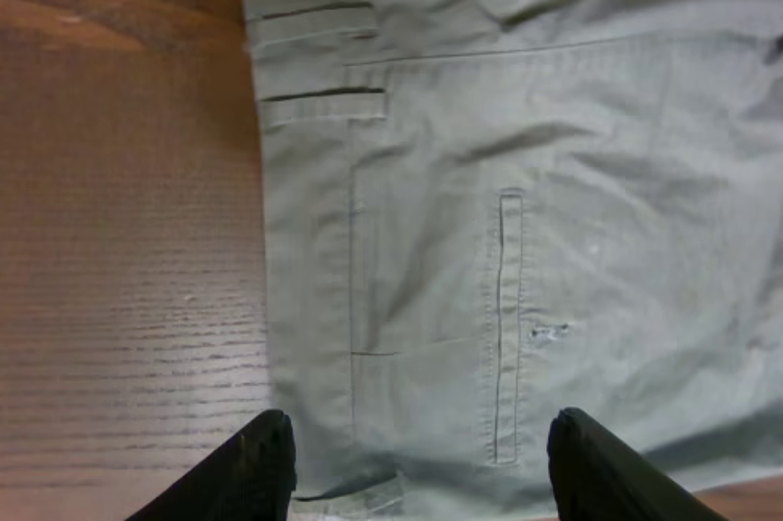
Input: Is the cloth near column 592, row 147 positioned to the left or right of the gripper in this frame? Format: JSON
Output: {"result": "right"}
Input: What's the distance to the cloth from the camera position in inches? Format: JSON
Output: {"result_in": 10.0}
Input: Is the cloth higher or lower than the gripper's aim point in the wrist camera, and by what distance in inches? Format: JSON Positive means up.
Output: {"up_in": 0.2}
